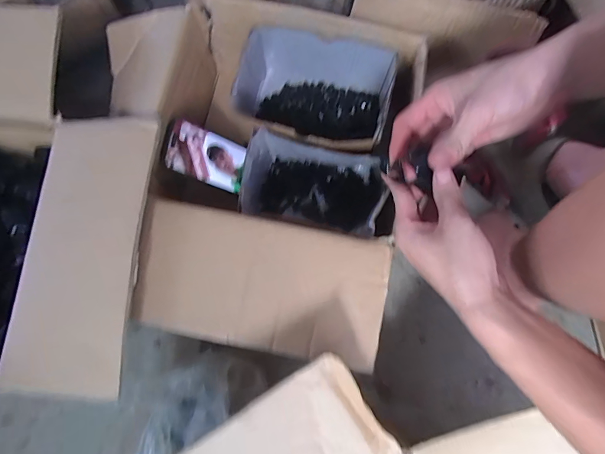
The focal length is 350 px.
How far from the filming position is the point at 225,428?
0.302m

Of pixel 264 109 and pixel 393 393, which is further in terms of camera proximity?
pixel 264 109

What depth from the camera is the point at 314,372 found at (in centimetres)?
31.5

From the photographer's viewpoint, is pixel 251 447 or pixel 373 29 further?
pixel 373 29

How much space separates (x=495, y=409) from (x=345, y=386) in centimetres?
28.2

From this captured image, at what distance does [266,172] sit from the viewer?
552mm

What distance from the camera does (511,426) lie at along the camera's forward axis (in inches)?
11.65

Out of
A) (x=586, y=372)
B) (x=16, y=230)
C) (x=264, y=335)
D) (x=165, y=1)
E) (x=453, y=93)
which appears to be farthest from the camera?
(x=165, y=1)

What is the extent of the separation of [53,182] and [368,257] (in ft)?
1.144

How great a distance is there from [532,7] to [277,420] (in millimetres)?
601

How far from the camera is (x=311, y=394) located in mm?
319

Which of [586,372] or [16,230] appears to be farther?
[16,230]

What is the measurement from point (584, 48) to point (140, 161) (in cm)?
42.0

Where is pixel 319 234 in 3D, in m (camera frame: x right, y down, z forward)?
(0.020, 0.009, 0.397)

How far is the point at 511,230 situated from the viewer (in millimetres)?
435

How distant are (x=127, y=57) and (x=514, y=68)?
490 mm

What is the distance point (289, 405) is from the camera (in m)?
0.316

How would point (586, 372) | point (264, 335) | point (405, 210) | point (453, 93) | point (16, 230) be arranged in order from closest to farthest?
1. point (586, 372)
2. point (453, 93)
3. point (405, 210)
4. point (264, 335)
5. point (16, 230)

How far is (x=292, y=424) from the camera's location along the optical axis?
0.320 m

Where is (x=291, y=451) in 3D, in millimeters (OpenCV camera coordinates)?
(-10, 204, 322)

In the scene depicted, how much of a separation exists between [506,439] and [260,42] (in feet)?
1.764

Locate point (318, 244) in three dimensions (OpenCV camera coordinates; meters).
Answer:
(0.018, 0.019, 0.392)

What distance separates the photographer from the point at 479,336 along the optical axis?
0.935 feet
